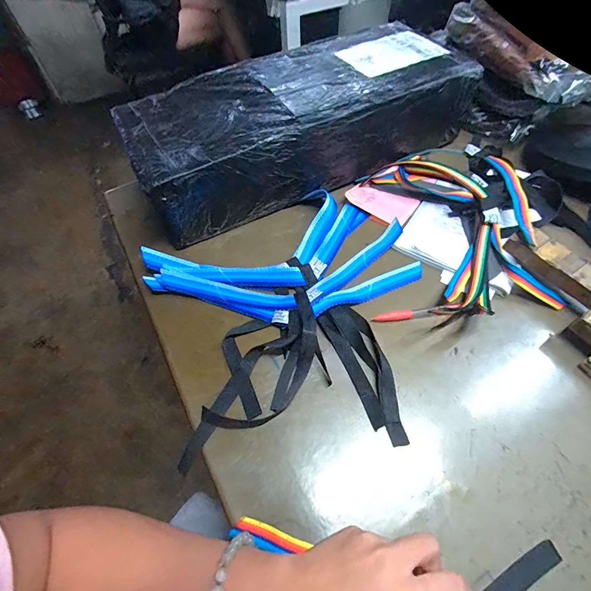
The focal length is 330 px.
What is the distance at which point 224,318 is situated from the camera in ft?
1.332

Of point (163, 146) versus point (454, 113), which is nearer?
point (163, 146)

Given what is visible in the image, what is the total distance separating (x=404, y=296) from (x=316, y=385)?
15.9 cm

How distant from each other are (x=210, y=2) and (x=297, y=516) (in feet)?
7.029

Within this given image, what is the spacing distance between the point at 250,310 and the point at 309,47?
439 mm

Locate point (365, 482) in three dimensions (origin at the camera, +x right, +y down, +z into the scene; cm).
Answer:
(6.5, 17.5, 30.7)

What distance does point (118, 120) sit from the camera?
43.6 cm

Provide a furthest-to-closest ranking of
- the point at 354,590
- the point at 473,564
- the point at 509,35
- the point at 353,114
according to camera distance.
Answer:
the point at 509,35
the point at 353,114
the point at 473,564
the point at 354,590

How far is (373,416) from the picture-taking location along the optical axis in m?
0.336

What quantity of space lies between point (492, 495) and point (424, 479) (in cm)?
5.8

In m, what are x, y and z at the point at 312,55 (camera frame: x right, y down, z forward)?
(0.027, -0.375, 0.514)

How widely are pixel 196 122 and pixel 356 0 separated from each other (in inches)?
45.17

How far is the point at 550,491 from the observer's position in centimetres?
29.6

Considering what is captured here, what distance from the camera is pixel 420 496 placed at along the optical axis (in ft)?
0.979

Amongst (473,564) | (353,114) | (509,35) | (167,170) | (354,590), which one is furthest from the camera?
(509,35)

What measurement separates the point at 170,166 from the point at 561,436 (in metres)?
0.504

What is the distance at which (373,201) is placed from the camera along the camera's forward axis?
1.672ft

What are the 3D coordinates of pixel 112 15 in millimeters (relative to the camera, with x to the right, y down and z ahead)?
(-875, -1338, 1571)

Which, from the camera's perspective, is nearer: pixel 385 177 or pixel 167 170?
pixel 167 170

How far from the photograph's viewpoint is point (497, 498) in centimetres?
29.3

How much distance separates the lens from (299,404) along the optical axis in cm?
34.6

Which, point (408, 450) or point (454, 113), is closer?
point (408, 450)

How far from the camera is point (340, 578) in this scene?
0.227 metres
